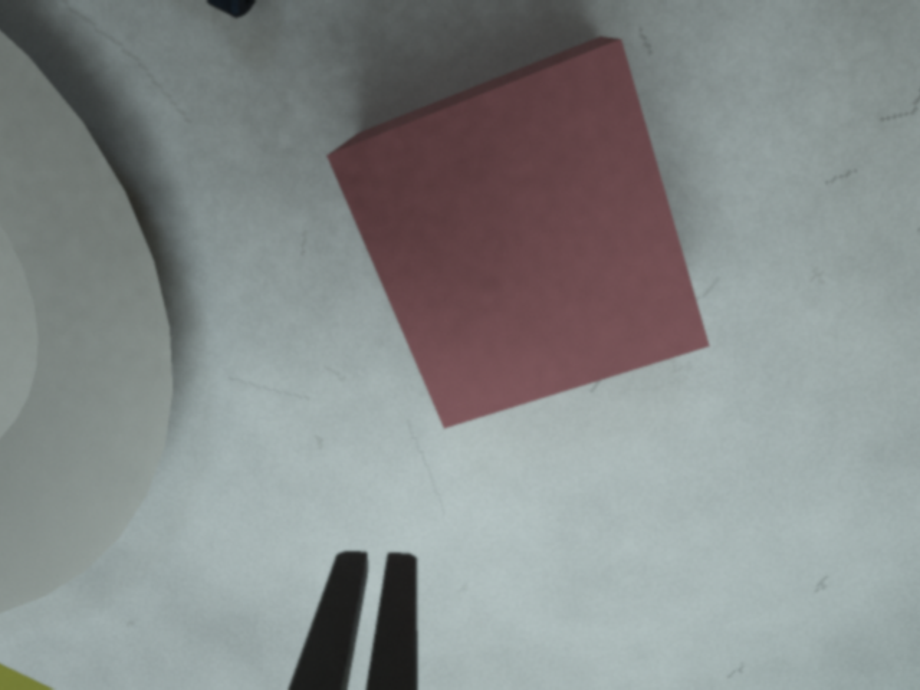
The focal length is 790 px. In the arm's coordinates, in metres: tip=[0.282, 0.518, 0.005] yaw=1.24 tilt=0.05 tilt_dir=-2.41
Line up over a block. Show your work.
Block: pixel (523, 233)
Where the gripper would land: (426, 359)
Gap right in the picture: about 0.018 m
Gap up in the picture: about 0.035 m
Picture right, in the arm's axes = (cos(yaw), sin(yaw)) = (cos(1.24), sin(1.24)) = (0.325, 0.946)
Picture up, in the arm's axes = (-sin(yaw), cos(yaw)) = (-0.946, 0.325)
Move = gap right * picture right + gap up * picture up = 0.018 * (0.325, 0.946) + 0.035 * (-0.946, 0.325) = (-0.027, 0.028) m
Target = tip + move = (0.282, 0.518) + (-0.027, 0.028) = (0.255, 0.546) m
Distance to move = sqrt((-0.027)^2 + 0.028^2) = 0.039 m
Lined up before the move (within 0.02 m)? 0.039 >= 0.02, so no
